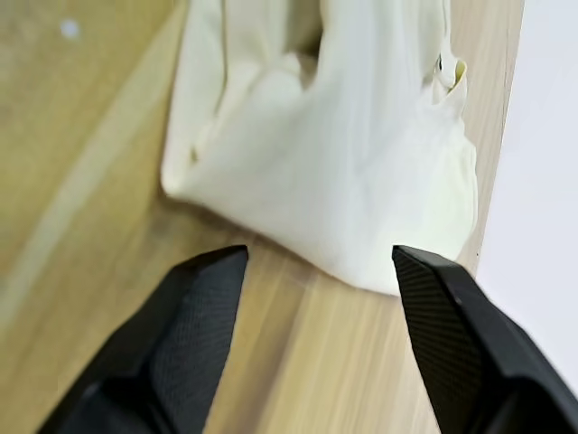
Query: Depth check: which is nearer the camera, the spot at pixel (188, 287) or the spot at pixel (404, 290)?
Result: The spot at pixel (188, 287)
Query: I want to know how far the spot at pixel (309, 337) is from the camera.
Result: 16.8 centimetres
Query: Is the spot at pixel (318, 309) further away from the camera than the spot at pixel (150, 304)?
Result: Yes
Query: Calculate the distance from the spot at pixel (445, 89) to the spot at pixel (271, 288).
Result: 24.1 centimetres
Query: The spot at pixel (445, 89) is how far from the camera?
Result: 24.7 centimetres
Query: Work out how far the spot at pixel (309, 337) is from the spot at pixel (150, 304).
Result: 12.5 centimetres
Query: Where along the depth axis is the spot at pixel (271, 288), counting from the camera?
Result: 13.9 centimetres
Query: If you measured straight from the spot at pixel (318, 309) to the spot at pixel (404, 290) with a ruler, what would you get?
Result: 8.8 centimetres
